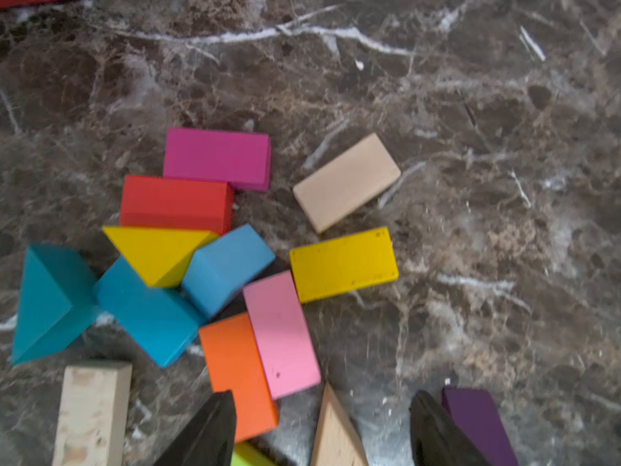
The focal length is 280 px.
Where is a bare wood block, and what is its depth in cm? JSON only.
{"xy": [94, 401], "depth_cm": 15.1}
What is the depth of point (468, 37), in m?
0.189
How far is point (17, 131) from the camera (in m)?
0.180
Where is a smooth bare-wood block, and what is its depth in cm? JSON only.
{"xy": [342, 185], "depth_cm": 16.4}
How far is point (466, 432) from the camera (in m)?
0.150
